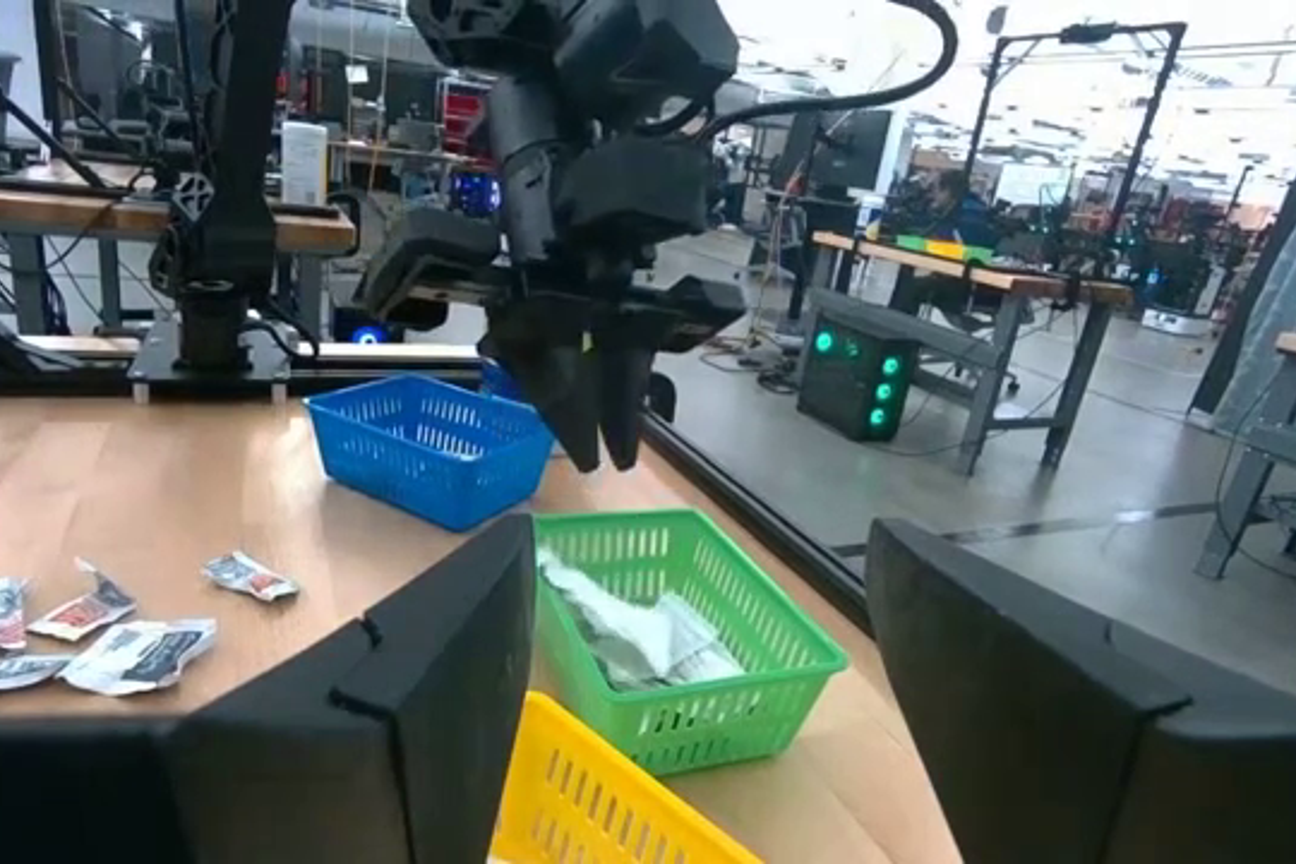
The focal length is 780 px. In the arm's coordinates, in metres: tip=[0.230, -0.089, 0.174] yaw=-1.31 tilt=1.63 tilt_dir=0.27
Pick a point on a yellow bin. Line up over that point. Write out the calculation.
Yellow bin: at (586, 812)
Where the gripper would land: below the image
Gap right in the image: about 0.001 m
Gap up in the image: about 0.118 m
Image right, in the arm's axes = (cos(yaw), sin(yaw)) = (cos(-1.31), sin(-1.31)) = (0.258, -0.966)
Image up, in the arm's axes = (-sin(yaw), cos(yaw)) = (0.966, 0.258)
Move = gap right * image right + gap up * image up = 0.001 * (0.258, -0.966) + 0.118 * (0.966, 0.258) = (0.114, 0.029) m
Goal = tip + move = (0.230, -0.089) + (0.114, 0.029) = (0.344, -0.060) m
Length of the move = sqrt(0.114^2 + 0.029^2) = 0.118 m
Lined up before moving (within 0.02 m)? 0.118 >= 0.02, so no
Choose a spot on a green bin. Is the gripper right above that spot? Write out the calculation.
Green bin: at (690, 728)
Where the gripper would land: below the image
Gap right in the image: about 0.046 m
Gap up in the image: about 0.187 m
Image right, in the arm's axes = (cos(yaw), sin(yaw)) = (cos(-1.31), sin(-1.31)) = (0.258, -0.966)
Image up, in the arm's axes = (-sin(yaw), cos(yaw)) = (0.966, 0.258)
Move = gap right * image right + gap up * image up = 0.046 * (0.258, -0.966) + 0.187 * (0.966, 0.258) = (0.193, 0.004) m
Goal = tip + move = (0.230, -0.089) + (0.193, 0.004) = (0.423, -0.085) m
Length of the move = sqrt(0.193^2 + 0.004^2) = 0.193 m
Lined up (within 0.02 m)? 0.193 >= 0.02, so no
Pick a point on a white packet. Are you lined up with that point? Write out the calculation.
White packet: at (133, 661)
Where the gripper would land: below the image
Gap right in the image: about -0.209 m
Gap up in the image: about 0.213 m
Image right, in the arm's axes = (cos(yaw), sin(yaw)) = (cos(-1.31), sin(-1.31)) = (0.258, -0.966)
Image up, in the arm's axes = (-sin(yaw), cos(yaw)) = (0.966, 0.258)
Move = gap right * image right + gap up * image up = -0.209 * (0.258, -0.966) + 0.213 * (0.966, 0.258) = (0.152, 0.257) m
Goal = tip + move = (0.230, -0.089) + (0.152, 0.257) = (0.382, 0.168) m
Length of the move = sqrt(0.152^2 + 0.257^2) = 0.299 m
Lined up (within 0.02 m)? 0.299 >= 0.02, so no
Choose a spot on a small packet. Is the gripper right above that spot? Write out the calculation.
Small packet: at (236, 572)
Where the gripper would land: below the image
Gap right in the image: about -0.204 m
Gap up in the image: about 0.303 m
Image right, in the arm's axes = (cos(yaw), sin(yaw)) = (cos(-1.31), sin(-1.31)) = (0.258, -0.966)
Image up, in the arm's axes = (-sin(yaw), cos(yaw)) = (0.966, 0.258)
Move = gap right * image right + gap up * image up = -0.204 * (0.258, -0.966) + 0.303 * (0.966, 0.258) = (0.240, 0.275) m
Goal = tip + move = (0.230, -0.089) + (0.240, 0.275) = (0.470, 0.186) m
Length of the move = sqrt(0.240^2 + 0.275^2) = 0.365 m
Lined up (within 0.02 m)? 0.365 >= 0.02, so no
